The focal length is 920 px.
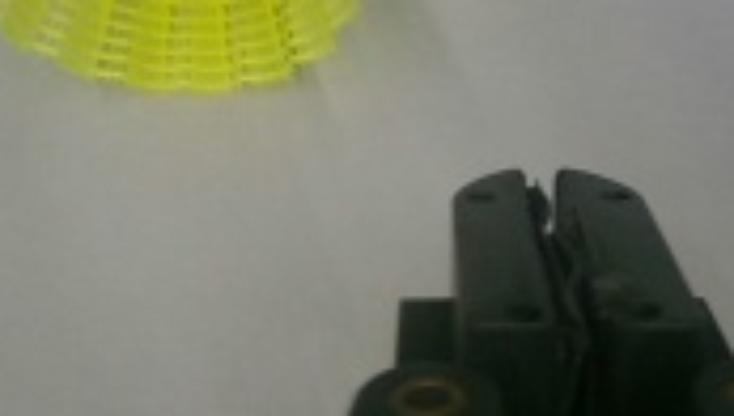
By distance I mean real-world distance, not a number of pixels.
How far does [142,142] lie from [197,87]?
0.015 metres

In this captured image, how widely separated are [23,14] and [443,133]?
7.7cm

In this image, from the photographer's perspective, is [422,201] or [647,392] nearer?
[647,392]

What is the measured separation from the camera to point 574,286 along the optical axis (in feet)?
0.292

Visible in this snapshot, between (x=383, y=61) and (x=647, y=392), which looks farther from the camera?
(x=383, y=61)

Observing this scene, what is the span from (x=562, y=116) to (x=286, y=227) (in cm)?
5.7

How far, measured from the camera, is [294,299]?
6.76 inches

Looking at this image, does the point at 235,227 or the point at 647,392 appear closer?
the point at 647,392

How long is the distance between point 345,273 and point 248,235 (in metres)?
0.020

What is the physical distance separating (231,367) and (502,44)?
0.080 meters

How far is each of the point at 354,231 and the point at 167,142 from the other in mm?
39

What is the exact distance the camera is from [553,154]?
174 millimetres

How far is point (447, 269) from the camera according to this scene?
0.171 metres

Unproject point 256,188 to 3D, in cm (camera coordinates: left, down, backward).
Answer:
(2.0, -0.4, -17.6)

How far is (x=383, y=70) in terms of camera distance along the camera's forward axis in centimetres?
17.9

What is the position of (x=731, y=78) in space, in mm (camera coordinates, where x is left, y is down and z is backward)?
(-72, -25, -174)

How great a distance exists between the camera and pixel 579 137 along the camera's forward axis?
0.174 m

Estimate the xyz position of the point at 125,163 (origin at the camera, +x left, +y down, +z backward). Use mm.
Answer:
(45, -9, -179)

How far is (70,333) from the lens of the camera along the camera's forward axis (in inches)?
6.81

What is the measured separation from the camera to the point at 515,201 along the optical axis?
11.0cm

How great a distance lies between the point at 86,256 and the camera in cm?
17.6
